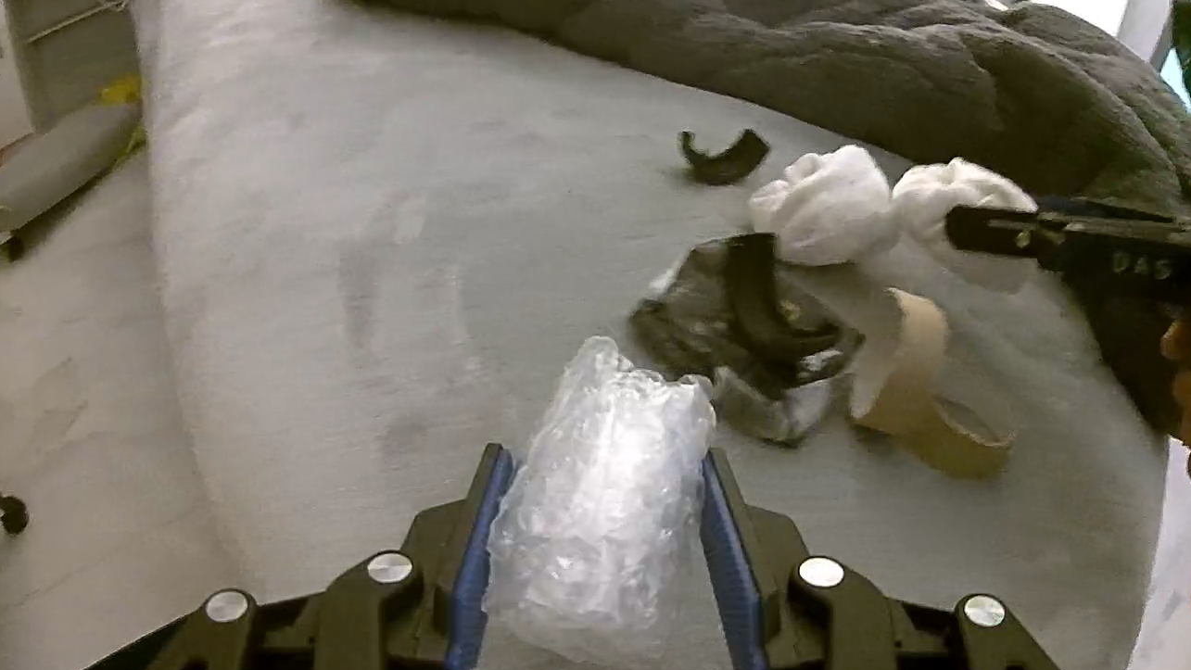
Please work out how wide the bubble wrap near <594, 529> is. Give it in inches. 1.4 inches.
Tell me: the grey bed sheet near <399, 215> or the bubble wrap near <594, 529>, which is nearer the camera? The bubble wrap.
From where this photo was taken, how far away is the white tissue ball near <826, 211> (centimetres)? 22.8 centimetres.
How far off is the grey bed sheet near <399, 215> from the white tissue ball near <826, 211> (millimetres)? 184 millimetres.
